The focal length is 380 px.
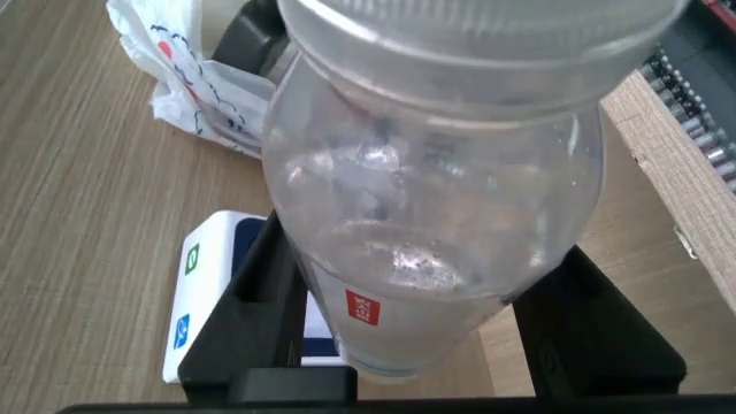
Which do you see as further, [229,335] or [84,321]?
[84,321]

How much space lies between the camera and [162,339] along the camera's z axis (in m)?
0.229

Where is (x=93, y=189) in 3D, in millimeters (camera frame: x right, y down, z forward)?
(-179, -10, 243)

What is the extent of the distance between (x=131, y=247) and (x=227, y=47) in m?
0.165

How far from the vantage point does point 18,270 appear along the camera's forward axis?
0.201m

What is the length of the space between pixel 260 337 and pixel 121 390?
0.623 feet

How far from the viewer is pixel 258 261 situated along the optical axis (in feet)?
0.297

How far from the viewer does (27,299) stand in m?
0.197

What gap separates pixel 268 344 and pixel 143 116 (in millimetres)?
284

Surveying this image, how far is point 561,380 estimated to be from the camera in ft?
0.256

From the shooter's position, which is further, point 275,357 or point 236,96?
point 236,96

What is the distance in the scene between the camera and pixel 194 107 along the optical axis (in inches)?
11.16

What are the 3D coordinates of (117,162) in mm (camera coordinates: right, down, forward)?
(-175, -30, 262)

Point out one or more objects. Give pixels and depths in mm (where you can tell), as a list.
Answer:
- bottle (431,219)
- scanner (198,288): 220 mm

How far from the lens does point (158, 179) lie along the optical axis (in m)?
0.276

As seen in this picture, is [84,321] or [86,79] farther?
[86,79]

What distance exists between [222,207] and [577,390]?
0.279 metres

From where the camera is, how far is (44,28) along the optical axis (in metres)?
0.272
